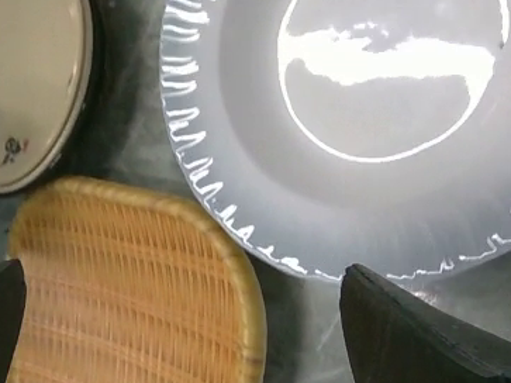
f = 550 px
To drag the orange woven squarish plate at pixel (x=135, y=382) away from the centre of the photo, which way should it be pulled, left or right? left
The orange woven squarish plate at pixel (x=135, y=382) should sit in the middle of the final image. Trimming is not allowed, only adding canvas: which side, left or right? left
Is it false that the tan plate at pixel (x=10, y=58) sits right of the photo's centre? yes
